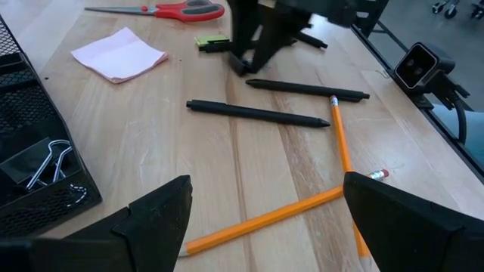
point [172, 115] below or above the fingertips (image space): above
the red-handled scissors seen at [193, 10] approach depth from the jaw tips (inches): 12
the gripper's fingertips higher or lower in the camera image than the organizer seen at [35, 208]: higher
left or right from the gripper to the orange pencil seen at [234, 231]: left
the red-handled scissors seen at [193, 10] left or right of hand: left
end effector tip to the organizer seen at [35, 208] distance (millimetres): 132
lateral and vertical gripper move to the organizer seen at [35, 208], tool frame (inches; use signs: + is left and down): +5, +1
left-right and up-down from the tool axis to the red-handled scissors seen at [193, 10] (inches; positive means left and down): +3, -4
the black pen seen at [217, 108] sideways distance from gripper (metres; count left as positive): +0.04
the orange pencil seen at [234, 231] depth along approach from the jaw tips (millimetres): 36
